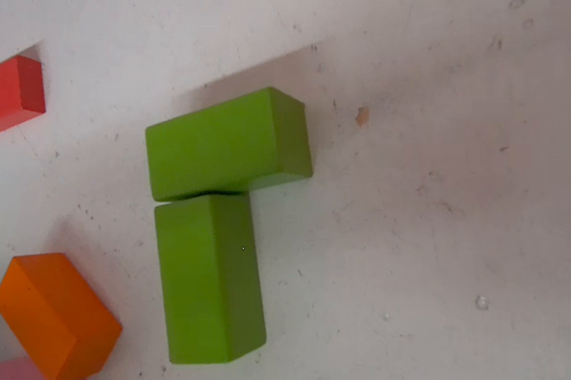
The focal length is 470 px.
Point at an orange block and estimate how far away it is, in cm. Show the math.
Position in the image: (64, 326)
Endpoints: (16, 257), (97, 372)
Apparent size = √((97 - 16)² + (372 - 257)²) = 141 px
True size ≈ 6.8 cm
Depth = focal length · true size / apparent size = 470 · 6.8 / 141 = 22.7 cm
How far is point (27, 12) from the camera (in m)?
0.281
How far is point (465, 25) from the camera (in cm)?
16.7
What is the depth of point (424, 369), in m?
0.173
